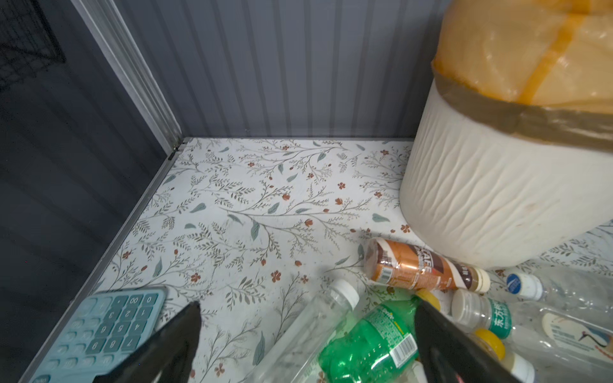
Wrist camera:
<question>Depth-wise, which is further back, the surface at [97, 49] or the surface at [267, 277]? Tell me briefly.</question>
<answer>the surface at [97, 49]</answer>
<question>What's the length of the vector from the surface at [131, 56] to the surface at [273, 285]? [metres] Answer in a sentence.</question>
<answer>It comes to 0.522m.</answer>
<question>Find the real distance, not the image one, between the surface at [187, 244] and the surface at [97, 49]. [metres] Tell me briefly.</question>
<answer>Looks like 0.387m.</answer>
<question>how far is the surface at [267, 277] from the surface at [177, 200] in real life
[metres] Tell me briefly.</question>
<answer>About 0.251m, straight-line.</answer>
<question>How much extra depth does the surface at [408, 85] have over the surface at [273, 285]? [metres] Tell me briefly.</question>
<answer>Close to 0.145m.</answer>
